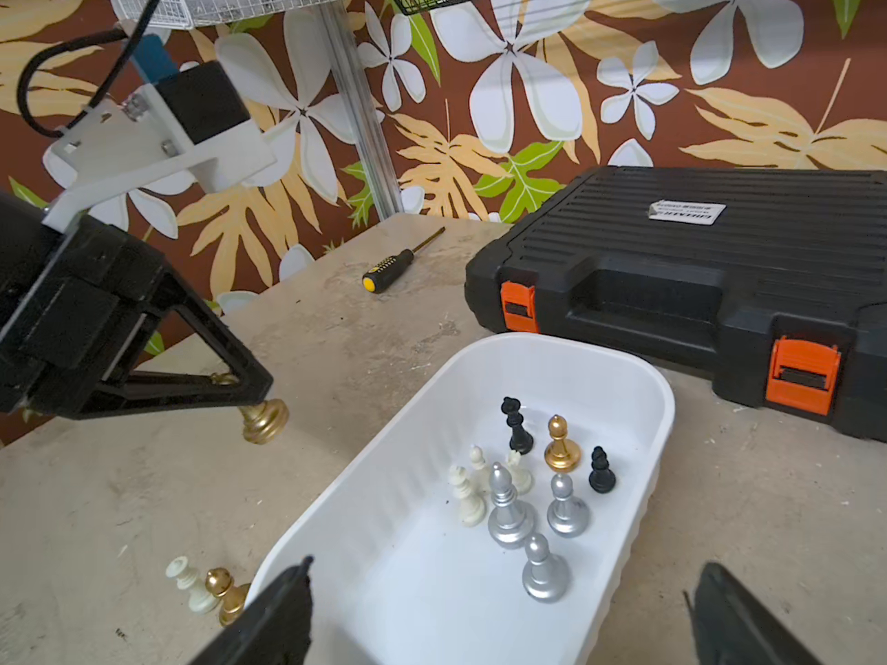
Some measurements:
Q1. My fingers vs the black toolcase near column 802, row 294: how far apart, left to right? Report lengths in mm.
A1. The horizontal offset in the image from the tool tip to the black toolcase near column 802, row 294 is 198 mm right.

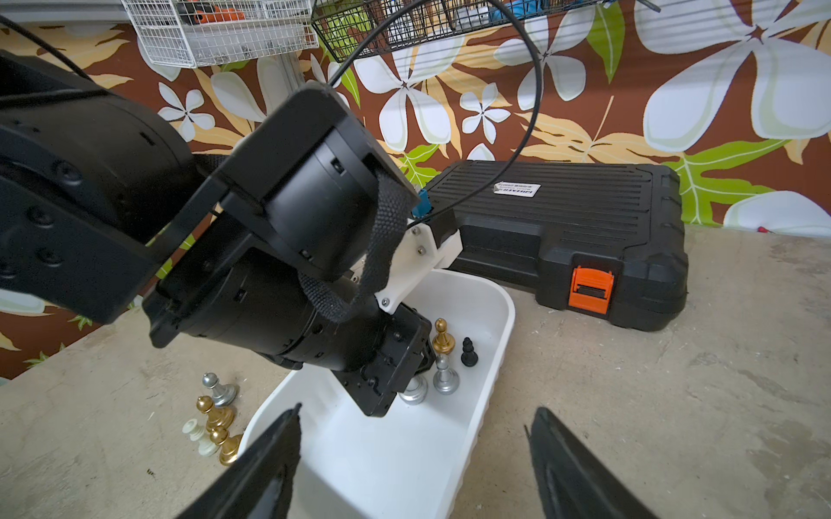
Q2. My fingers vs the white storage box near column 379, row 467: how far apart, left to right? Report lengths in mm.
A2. The horizontal offset in the image from the tool tip to the white storage box near column 379, row 467 is 30 mm left.

